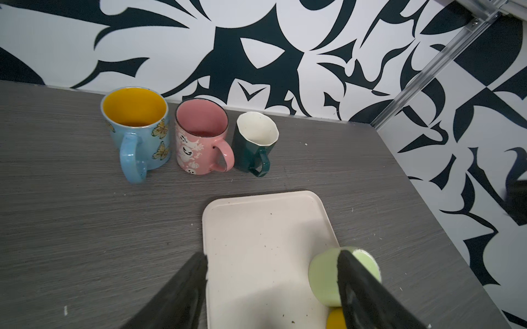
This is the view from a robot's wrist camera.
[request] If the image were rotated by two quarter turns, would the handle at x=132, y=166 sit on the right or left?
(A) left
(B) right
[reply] B
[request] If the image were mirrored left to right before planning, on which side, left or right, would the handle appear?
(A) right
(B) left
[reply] A
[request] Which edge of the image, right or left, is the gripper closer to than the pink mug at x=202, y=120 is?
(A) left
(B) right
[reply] B
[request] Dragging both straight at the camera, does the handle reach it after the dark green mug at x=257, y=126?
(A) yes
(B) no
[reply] B
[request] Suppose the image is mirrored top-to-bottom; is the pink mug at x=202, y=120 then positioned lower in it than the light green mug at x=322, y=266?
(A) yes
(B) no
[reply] A
